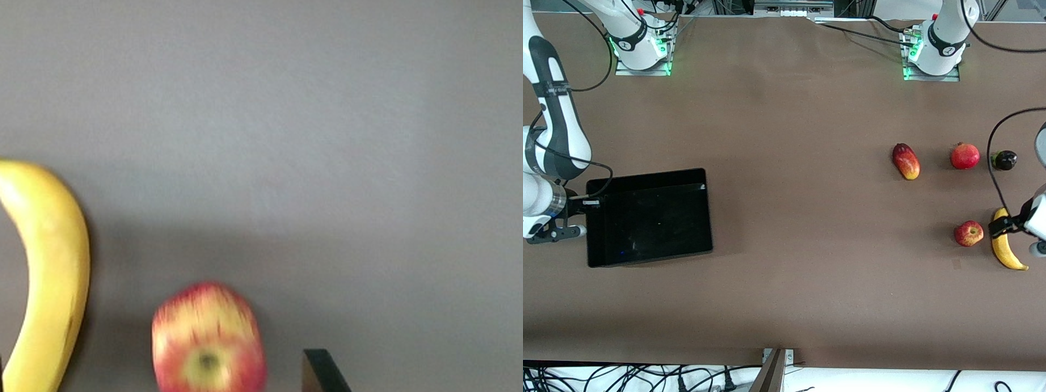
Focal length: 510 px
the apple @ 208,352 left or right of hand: Right
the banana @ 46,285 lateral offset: Left by 7.4 centimetres
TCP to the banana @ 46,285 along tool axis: 13.7 centimetres
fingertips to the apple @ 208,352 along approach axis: 11.7 centimetres
